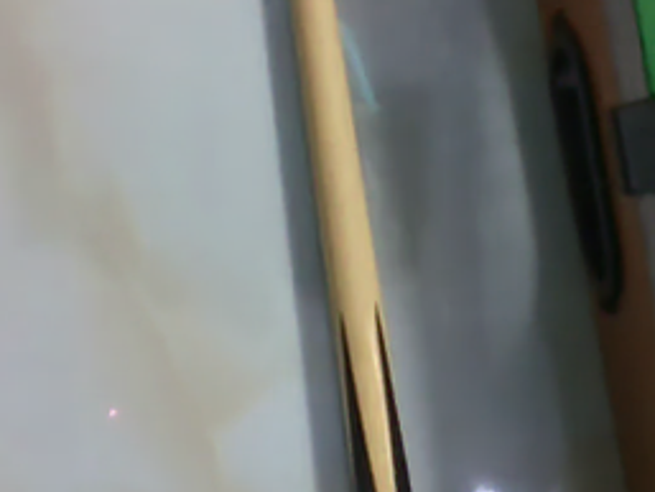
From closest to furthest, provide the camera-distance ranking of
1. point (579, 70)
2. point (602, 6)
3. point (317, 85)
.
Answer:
point (602, 6)
point (579, 70)
point (317, 85)

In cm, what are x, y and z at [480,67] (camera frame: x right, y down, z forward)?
(4.8, -5.6, 35.8)

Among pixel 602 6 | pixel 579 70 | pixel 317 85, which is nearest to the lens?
pixel 602 6

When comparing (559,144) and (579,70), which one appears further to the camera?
(559,144)

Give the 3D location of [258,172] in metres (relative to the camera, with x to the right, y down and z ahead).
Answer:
(-0.021, -0.023, 0.360)

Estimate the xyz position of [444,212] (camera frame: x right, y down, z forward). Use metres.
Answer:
(0.037, -0.010, 0.362)

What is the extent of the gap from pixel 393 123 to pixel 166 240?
0.261 ft

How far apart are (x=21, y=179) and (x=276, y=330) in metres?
0.091

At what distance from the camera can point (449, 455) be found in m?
0.370

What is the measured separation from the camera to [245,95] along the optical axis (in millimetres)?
358

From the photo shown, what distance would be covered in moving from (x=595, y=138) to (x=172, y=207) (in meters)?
0.132

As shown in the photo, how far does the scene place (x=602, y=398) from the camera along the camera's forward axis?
0.369 meters

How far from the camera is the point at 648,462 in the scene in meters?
0.339

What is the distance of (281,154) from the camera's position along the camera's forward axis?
14.15 inches

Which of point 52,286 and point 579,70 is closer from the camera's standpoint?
point 579,70

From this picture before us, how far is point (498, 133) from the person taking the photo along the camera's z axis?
1.182 feet

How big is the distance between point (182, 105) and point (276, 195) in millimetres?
40

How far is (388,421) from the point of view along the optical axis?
1.176ft

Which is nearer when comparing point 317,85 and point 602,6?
point 602,6

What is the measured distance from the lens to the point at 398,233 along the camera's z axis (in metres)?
0.363

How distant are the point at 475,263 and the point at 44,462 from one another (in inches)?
5.84

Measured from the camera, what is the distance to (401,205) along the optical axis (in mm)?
362

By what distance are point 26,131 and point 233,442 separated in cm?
11.6
